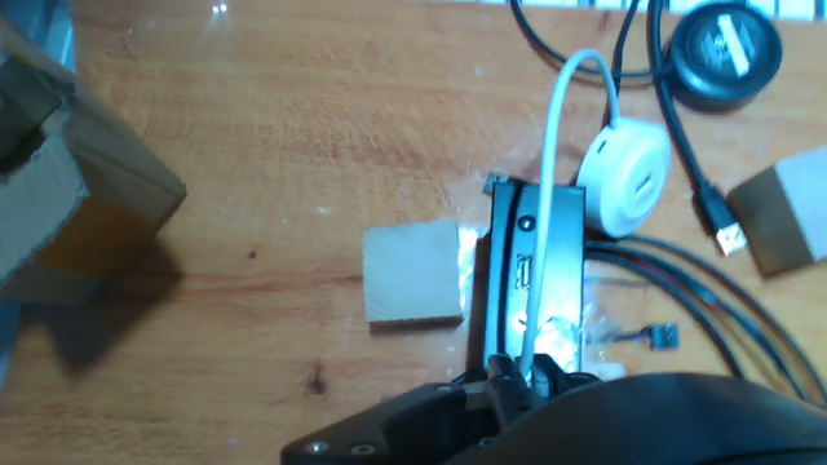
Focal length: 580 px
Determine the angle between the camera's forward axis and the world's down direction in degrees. 16
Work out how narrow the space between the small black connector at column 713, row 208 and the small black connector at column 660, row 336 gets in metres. 0.049
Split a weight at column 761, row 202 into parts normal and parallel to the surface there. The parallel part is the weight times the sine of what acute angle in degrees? 85
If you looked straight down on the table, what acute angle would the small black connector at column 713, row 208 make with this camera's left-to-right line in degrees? 70
